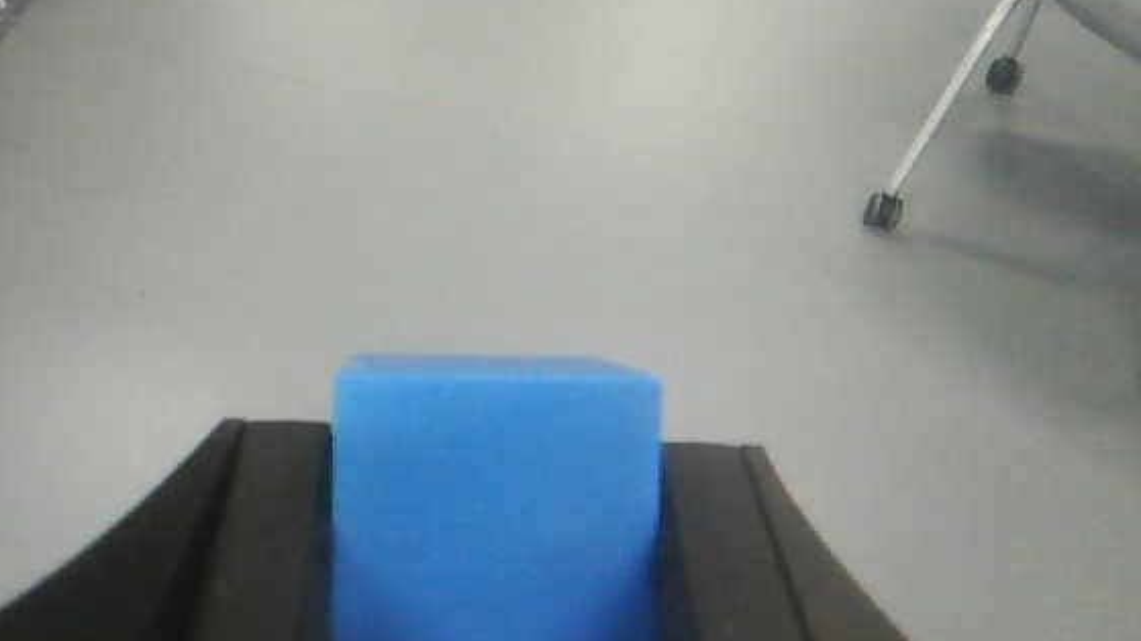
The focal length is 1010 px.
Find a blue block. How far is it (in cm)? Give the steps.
Location: (499, 478)
Edges: (335, 529), (655, 533)
Span in pixels = √((655 − 335)² + (533 − 529)²) = 320 px
Real span ≈ 3.9 cm
Distance = focal length × real span ÷ span in pixels = 1010 × 3.9 ÷ 320 = 12.3 cm
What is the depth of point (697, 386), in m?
1.307
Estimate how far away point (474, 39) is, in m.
1.701
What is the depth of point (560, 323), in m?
1.348
